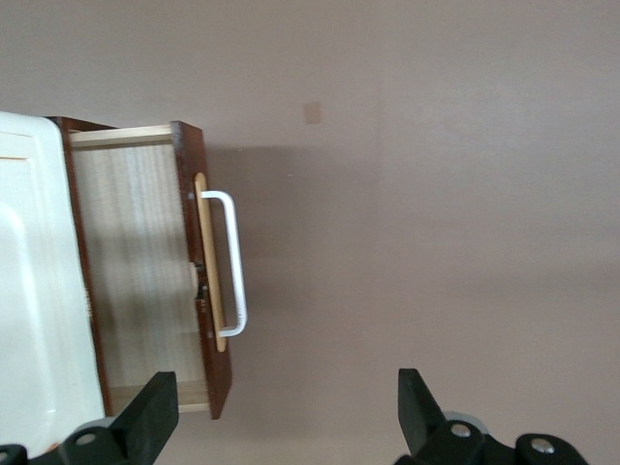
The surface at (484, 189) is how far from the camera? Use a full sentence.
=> Measured from the camera, the surface at (484, 189) is 547 mm away.
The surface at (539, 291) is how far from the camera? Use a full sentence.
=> Measured from the camera, the surface at (539, 291) is 574 mm away.
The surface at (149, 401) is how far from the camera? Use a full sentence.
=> Measured from the camera, the surface at (149, 401) is 122 mm away.
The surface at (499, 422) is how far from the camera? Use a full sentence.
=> Measured from the camera, the surface at (499, 422) is 620 mm away.
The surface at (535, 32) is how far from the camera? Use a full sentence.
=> Measured from the camera, the surface at (535, 32) is 504 mm away.
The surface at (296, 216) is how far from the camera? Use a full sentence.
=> Measured from the camera, the surface at (296, 216) is 563 mm away.
